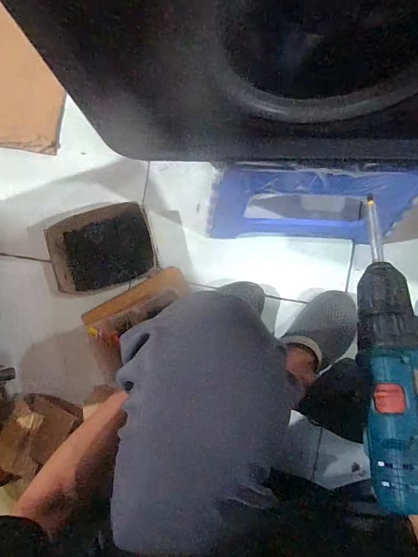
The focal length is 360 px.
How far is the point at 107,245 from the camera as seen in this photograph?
2.244 feet

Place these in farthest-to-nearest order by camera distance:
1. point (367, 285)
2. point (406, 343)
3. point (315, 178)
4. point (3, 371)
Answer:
point (3, 371)
point (315, 178)
point (367, 285)
point (406, 343)

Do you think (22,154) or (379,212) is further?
(22,154)

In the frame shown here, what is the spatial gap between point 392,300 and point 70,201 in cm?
63.1

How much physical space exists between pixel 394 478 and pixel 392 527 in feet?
0.560

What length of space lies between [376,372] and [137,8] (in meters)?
0.428

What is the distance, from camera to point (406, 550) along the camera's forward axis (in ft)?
1.071

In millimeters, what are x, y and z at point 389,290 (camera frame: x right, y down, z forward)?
(143, 10, 283)

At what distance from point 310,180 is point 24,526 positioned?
0.479 m

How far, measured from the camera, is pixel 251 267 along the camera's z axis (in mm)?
687

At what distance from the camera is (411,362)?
0.253m

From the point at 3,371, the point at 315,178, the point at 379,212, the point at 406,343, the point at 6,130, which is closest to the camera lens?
the point at 406,343

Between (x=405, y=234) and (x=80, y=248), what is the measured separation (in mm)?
600

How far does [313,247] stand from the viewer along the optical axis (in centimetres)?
67.0

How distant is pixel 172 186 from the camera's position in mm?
711

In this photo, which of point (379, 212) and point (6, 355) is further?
point (6, 355)

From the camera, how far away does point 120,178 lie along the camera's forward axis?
721 millimetres

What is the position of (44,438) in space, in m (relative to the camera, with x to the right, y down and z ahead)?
(-0.265, 0.258, 0.556)

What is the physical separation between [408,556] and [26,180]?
2.698 ft

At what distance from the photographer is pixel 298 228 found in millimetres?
656

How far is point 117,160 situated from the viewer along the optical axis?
719 millimetres

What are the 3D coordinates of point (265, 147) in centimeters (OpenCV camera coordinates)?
(6.3, -14.4, 41.7)

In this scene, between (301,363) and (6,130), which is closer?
(301,363)
